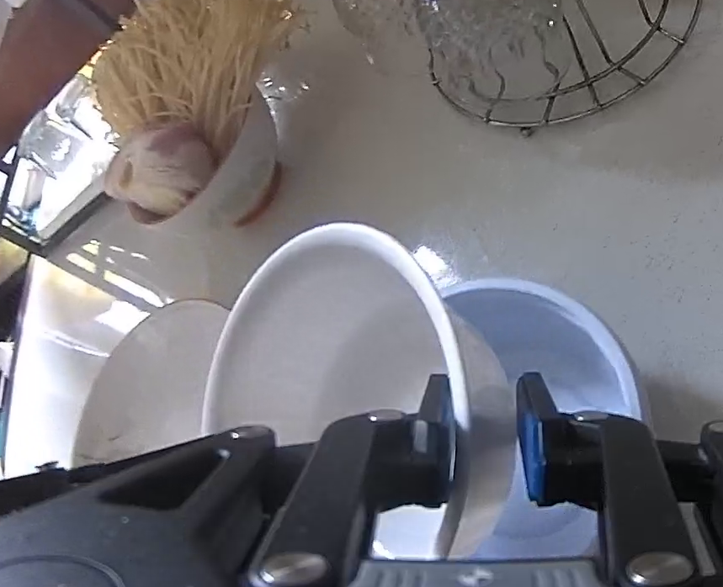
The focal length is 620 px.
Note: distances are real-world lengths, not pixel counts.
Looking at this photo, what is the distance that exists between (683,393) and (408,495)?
169 mm

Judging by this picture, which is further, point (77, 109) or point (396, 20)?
point (77, 109)

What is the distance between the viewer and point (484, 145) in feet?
1.063

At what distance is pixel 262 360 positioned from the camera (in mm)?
191

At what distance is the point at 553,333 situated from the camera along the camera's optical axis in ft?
0.725

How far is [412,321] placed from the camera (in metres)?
0.175

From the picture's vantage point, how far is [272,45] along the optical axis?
1.134 ft

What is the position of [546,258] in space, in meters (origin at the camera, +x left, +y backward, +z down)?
(-0.085, -0.278, -0.016)

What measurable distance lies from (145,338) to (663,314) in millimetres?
280

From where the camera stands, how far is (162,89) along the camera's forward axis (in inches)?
14.60

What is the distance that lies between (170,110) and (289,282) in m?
0.247

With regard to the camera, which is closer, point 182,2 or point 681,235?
point 681,235

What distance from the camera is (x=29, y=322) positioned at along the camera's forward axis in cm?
59.9

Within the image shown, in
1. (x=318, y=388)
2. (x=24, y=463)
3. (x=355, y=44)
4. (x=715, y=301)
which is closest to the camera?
(x=318, y=388)

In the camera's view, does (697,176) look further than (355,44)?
No

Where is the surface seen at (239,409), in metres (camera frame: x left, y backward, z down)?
(0.038, -0.189, 0.036)

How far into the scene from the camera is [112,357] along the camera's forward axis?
362mm

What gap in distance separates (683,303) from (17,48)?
576 millimetres

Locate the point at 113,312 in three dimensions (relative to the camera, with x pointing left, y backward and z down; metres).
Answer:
(0.208, -0.490, 0.019)

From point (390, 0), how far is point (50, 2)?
1.157 feet

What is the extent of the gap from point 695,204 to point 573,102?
0.091 m

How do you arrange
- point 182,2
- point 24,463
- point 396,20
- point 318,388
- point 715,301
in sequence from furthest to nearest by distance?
point 24,463
point 182,2
point 396,20
point 715,301
point 318,388

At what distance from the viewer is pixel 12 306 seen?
0.736 metres
